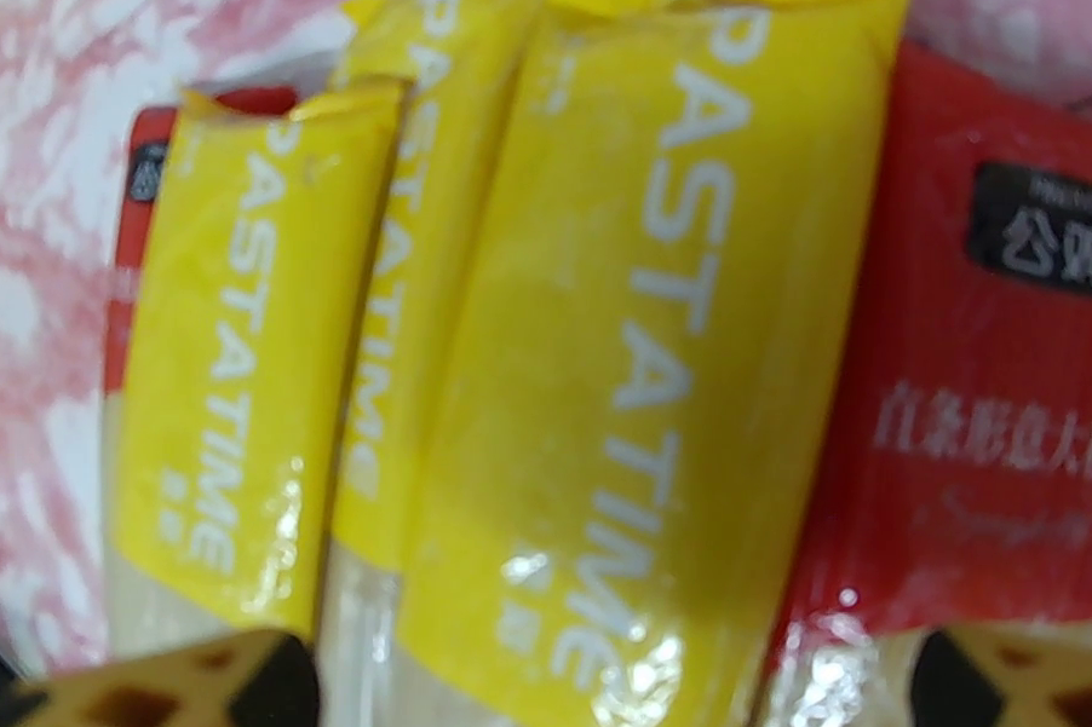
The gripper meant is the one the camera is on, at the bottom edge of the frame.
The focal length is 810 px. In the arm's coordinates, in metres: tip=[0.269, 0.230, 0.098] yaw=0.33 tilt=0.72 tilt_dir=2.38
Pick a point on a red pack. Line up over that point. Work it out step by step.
Red pack: at (994, 445)
Where the gripper would land: (726, 614)
Gap right in the picture ≈ 0.046 m
Gap up in the picture ≈ 0.027 m
Picture right, in the arm's axes = (cos(yaw), sin(yaw)) = (cos(0.33), sin(0.33)) = (0.946, 0.324)
Picture up, in the arm's axes = (-sin(yaw), cos(yaw)) = (-0.324, 0.946)
Move = gap right × picture right + gap up × picture up = 0.046 × (0.946, 0.324) + 0.027 × (-0.324, 0.946) = (0.035, 0.040) m
New position = tip + move = (0.269, 0.230) + (0.035, 0.040) = (0.304, 0.270) m
Length of the move = √(0.035² + 0.040²) = 0.053 m
Already lined up (within 0.02 m)? 0.053 ≥ 0.02, so no
